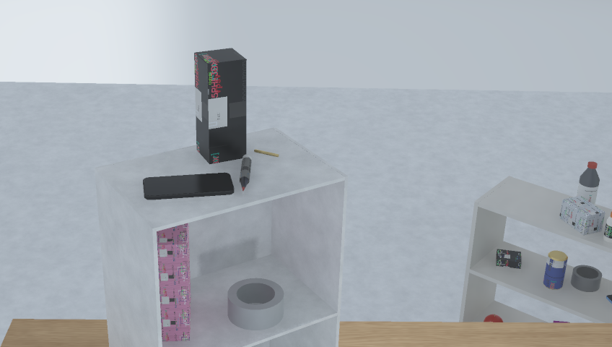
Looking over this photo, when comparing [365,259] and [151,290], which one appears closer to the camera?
[151,290]

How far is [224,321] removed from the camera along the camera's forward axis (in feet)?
5.741

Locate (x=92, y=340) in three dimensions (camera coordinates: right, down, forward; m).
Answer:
(-0.525, 0.410, 2.185)

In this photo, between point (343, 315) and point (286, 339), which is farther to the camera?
point (343, 315)

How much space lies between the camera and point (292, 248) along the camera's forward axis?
1888 mm

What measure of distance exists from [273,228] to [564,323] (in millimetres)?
872

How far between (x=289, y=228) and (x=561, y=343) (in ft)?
2.705

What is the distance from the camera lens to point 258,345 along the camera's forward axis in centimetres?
207.1

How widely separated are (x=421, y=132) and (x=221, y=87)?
411.4 centimetres

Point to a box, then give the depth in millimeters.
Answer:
(221, 105), 1642 millimeters

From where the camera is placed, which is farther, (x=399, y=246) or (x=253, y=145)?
(x=399, y=246)

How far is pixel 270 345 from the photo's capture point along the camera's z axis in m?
2.085

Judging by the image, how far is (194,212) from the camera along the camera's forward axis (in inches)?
59.56

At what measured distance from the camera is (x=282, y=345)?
2032 mm

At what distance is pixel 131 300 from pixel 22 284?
2.535m

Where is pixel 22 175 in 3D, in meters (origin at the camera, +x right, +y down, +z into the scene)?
(-1.572, 0.010, 4.938)

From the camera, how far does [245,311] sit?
1.710 metres

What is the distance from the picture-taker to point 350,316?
12.577 ft
